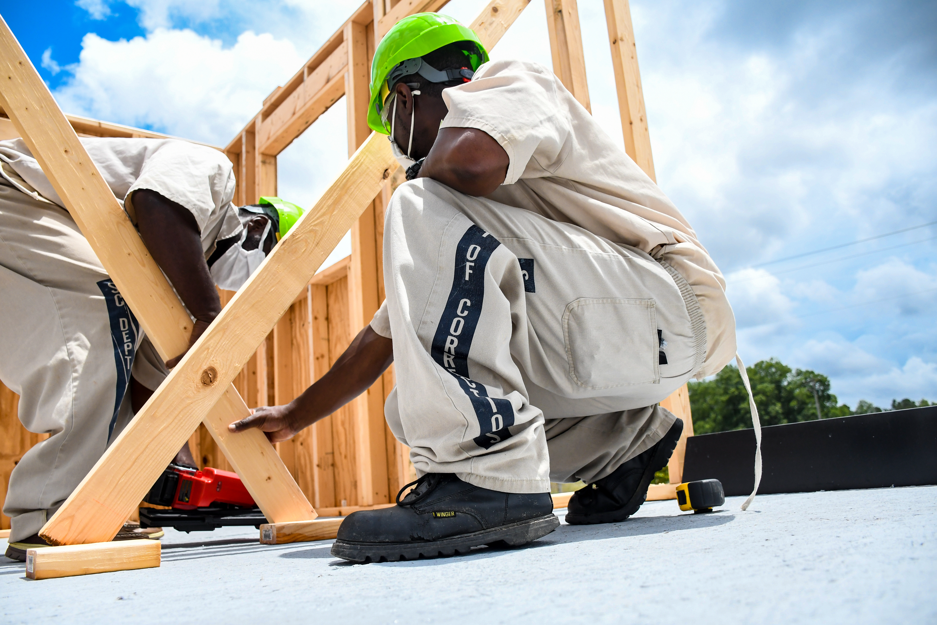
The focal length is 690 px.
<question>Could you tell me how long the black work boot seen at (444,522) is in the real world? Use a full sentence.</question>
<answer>Physically, the black work boot seen at (444,522) is about 0.28 m in length.</answer>
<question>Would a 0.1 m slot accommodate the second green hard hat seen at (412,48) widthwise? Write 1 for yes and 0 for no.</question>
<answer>0</answer>
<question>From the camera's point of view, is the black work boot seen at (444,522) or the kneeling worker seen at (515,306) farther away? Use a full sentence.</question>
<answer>Of the pair the kneeling worker seen at (515,306) and the black work boot seen at (444,522), the one farther out is the kneeling worker.</answer>
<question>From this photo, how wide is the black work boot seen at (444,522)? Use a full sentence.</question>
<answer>From the image, the width of the black work boot seen at (444,522) is estimated at 0.10 m.</answer>
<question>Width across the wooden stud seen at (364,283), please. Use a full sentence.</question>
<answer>The wooden stud seen at (364,283) is approximately 0.10 m in width.</answer>
